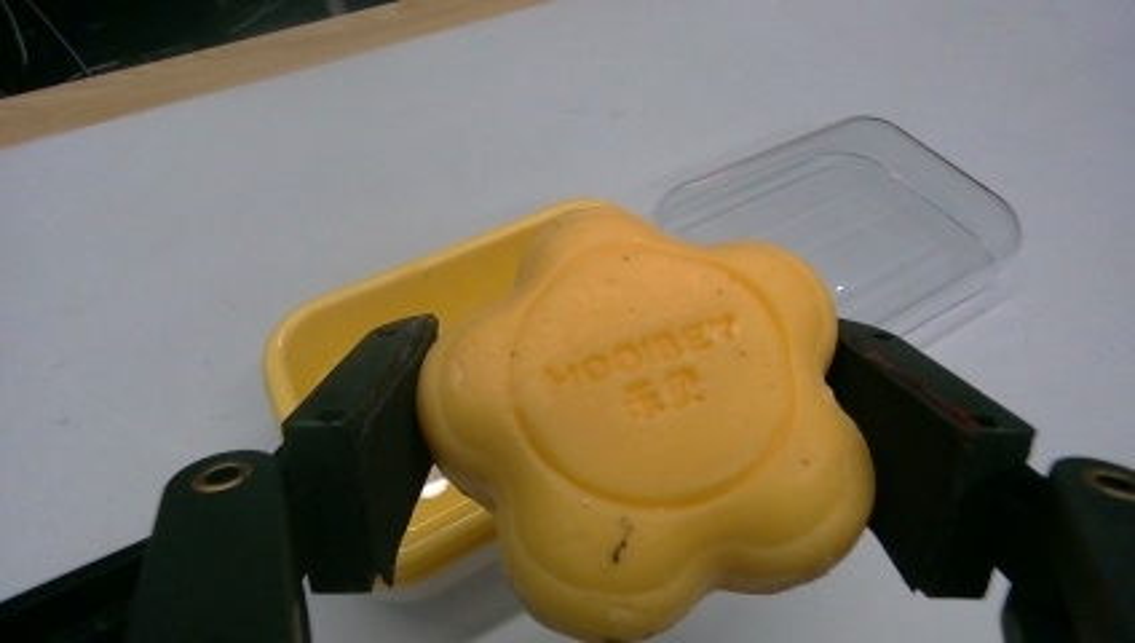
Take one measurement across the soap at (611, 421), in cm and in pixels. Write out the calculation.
Physical size ≈ 5.4 cm
Edges: (451, 478), (833, 345)
Apparent size = sqrt((833 - 451)^2 + (478 - 345)^2) = 404 px
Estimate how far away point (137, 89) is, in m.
0.331
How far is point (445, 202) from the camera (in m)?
0.260
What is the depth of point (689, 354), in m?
0.070
